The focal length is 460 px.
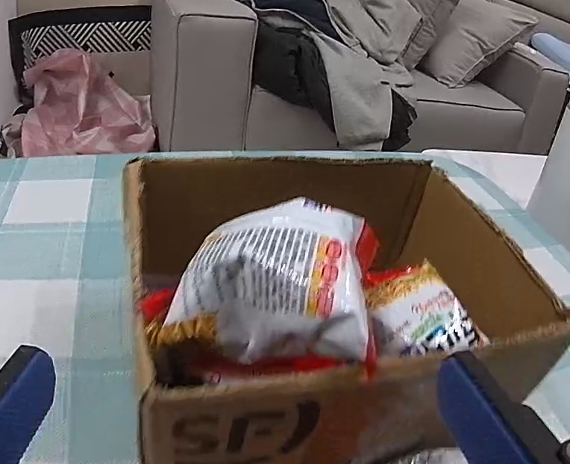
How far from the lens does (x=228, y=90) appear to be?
1.43 metres

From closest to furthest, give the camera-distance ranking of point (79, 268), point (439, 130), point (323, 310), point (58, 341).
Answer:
1. point (323, 310)
2. point (58, 341)
3. point (79, 268)
4. point (439, 130)

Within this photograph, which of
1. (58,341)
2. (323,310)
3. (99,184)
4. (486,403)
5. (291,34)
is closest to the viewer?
(486,403)

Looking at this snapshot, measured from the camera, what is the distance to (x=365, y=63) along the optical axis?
161.1cm

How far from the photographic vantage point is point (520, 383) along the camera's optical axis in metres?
0.25

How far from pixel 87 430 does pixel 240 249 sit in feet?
0.59

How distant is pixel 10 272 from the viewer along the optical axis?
37.3cm

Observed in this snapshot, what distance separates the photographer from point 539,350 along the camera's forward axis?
22.5 centimetres

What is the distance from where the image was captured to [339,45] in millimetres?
1580

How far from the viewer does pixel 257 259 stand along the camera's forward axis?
19.4 cm

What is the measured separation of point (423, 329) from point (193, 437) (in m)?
0.14

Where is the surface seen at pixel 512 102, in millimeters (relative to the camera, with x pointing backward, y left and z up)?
(-1906, -1077, 589)

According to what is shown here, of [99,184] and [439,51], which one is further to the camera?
[439,51]

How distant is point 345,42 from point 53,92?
4.689ft

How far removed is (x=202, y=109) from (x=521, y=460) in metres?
1.48

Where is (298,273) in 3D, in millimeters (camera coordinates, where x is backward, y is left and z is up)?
(-189, -5, -17)

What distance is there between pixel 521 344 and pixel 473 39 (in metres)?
2.11

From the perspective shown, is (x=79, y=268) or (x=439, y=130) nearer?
(x=79, y=268)

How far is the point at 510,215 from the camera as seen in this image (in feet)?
1.97

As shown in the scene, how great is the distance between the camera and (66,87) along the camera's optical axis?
2.00 metres

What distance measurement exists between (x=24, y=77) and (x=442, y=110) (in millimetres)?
1996

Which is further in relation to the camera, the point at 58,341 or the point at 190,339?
the point at 58,341

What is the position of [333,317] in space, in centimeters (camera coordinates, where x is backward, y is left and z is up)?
(-18.1, -2.0, -3.4)
